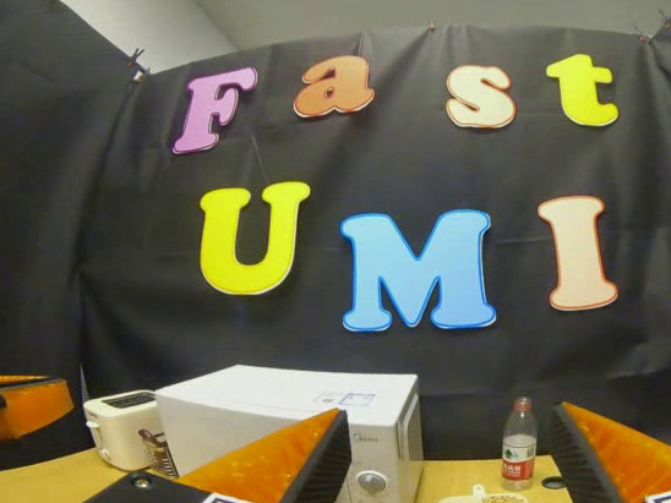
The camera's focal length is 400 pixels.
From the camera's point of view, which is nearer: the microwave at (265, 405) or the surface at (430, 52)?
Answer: the microwave at (265, 405)
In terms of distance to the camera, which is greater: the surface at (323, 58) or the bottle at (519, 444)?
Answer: the surface at (323, 58)
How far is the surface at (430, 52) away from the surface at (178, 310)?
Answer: approximately 109.7 cm
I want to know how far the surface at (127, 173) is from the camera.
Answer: approximately 121.3 cm
